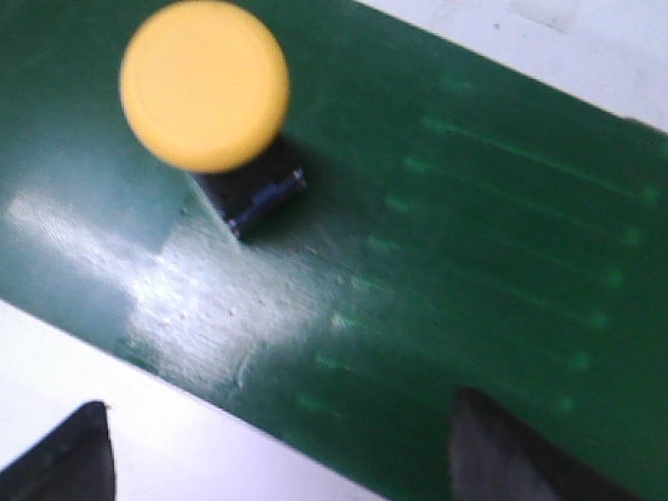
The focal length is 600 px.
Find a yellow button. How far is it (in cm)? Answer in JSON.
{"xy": [204, 79], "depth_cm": 12.0}
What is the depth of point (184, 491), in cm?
26.6
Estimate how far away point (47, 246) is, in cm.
20.9
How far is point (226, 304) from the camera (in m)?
0.204
